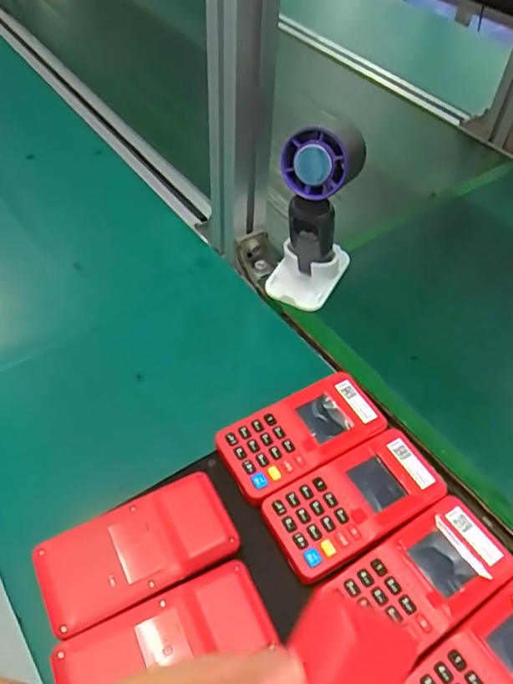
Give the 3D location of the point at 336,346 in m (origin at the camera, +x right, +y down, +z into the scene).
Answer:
(0.072, 0.004, 0.494)

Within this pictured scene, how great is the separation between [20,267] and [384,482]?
0.87m

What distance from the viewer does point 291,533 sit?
0.36 meters

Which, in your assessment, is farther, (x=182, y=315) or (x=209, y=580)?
(x=182, y=315)

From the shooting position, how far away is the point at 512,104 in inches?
30.12

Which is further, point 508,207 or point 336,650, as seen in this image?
point 508,207

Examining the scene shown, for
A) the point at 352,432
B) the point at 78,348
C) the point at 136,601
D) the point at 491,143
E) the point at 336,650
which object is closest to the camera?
the point at 336,650

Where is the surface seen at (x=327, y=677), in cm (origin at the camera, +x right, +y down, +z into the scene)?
(2.7, 12.8, 20.8)

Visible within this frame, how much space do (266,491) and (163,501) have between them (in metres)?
0.07

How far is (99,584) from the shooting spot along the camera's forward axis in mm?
333

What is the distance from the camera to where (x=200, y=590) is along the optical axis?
0.33 m

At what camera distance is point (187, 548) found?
0.35 meters

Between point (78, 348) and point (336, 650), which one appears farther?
point (78, 348)

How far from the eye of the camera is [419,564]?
0.35 metres

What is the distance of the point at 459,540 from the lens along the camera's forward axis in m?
0.36

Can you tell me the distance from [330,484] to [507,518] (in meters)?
0.13

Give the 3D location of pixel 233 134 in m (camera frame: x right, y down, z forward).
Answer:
(-0.022, -0.195, 0.513)

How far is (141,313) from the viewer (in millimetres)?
536

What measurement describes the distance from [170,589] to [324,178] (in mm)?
316

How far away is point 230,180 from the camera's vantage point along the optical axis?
1.793 feet

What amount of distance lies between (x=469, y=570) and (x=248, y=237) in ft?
1.18

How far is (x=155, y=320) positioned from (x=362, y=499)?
0.27m

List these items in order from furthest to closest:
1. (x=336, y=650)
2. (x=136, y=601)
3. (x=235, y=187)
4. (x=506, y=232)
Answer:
(x=506, y=232), (x=235, y=187), (x=136, y=601), (x=336, y=650)
